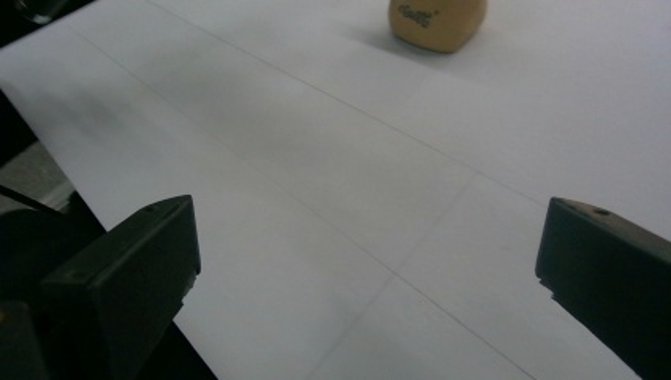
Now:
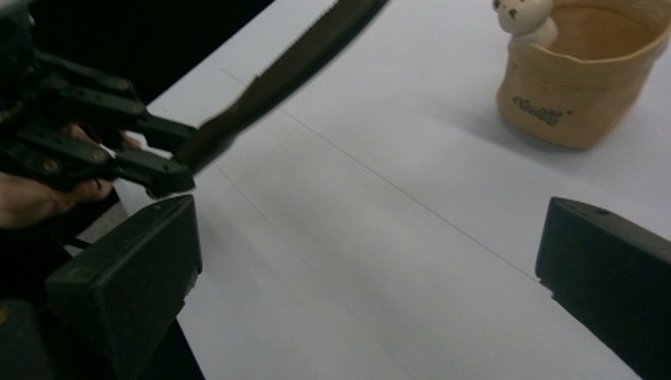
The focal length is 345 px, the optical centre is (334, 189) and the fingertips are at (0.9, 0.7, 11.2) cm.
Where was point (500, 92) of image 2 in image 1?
[390, 7]
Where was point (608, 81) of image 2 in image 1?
out of view
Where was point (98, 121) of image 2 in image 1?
out of view
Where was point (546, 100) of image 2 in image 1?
[420, 3]
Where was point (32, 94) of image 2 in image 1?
out of view
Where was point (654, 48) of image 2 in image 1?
out of view
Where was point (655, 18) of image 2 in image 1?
out of view
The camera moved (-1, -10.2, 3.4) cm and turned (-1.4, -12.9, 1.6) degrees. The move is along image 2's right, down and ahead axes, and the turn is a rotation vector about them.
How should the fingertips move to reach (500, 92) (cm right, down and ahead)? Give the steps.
Same point in image 1: (390, 7)
Lens distortion: small
Without the rotation = (390, 7) rotated by (1.4, 12.9, -1.6) degrees = (470, -19)
Disparity in y = -19 - 92 = -111 px
Pixels from centre = -19 - 189 = -208 px
Depth = (focal length * move down - pixels from centre * move ahead) / disparity = (345 * (-10.2) - (-208) * 3.4) / (-111) = (-3519 - (-707.2)) / (-111) = -2811.8 / (-111) = 25.3 cm
Right of the camera: about 12.3 cm
Down from the camera: about -7.2 cm
Offset = (right, down, depth) - fingertips = (12.3, -7.2, 25.3) - (0.9, 0.7, 11.2) = (11.4, -7.9, 14.1) cm
Would closing now pinch that exact spot? no
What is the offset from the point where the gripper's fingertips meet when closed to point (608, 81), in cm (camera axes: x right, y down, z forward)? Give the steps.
Same point in image 1: out of view, so can't triangulate
Depth by eye: about 18.5 cm
Right of the camera: about 14.8 cm
Down from the camera: about -5.9 cm
Offset = (right, down, depth) - fingertips = (14.8, -5.9, 18.5) - (0.9, 0.7, 11.2) = (13.9, -6.6, 7.3) cm
Would closing now pinch that exact spot? no
